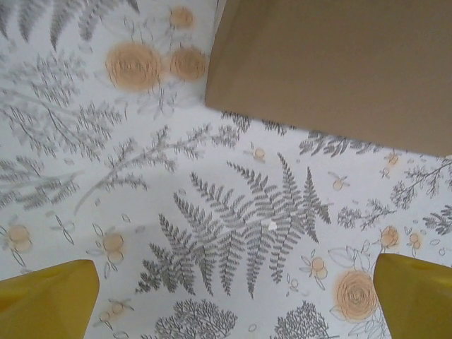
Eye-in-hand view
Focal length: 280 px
Q1. How far from the camera would you say the box at (x=350, y=68) is, in cm? Leave out the unit.
A1. 14.2

Q2. Is the pointing axis of your fingers within 4cm of the box at (x=350, y=68)?
A2. no

